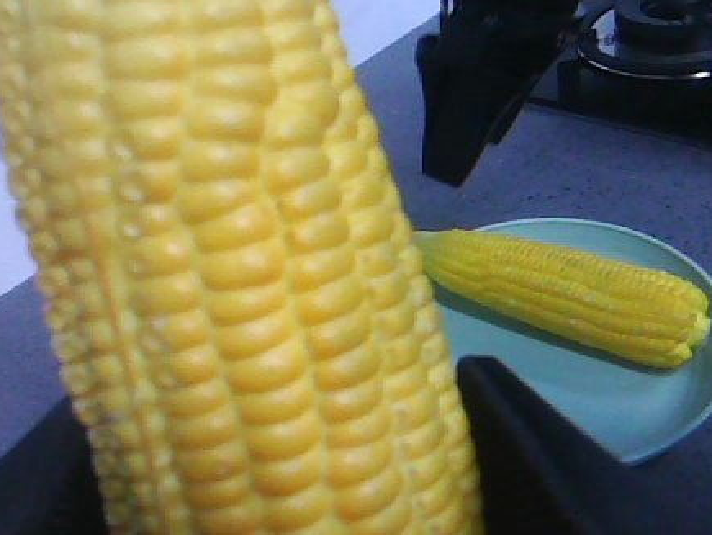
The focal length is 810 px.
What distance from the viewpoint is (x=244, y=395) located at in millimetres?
84

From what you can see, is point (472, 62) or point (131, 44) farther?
point (472, 62)

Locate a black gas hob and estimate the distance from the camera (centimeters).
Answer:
(701,35), 68.6 centimeters

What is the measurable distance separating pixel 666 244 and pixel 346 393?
0.461 m

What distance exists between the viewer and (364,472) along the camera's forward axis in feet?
0.293

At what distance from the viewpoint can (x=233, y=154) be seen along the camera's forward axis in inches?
3.22

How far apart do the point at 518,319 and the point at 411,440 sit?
0.425 metres

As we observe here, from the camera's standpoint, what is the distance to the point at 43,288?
8.8 cm

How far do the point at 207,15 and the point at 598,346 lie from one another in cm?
42.4

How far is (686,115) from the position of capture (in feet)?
2.137

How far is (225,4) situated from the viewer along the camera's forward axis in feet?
0.268

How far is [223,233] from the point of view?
8.2cm

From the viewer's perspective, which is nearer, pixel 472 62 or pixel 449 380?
pixel 449 380

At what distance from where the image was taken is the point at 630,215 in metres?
0.573

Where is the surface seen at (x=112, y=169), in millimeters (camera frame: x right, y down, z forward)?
(-25, -10, 80)

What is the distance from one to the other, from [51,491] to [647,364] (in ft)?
1.377

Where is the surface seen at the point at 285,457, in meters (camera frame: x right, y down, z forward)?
(-0.007, 0.020, 0.086)

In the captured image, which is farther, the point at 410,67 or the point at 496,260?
the point at 410,67
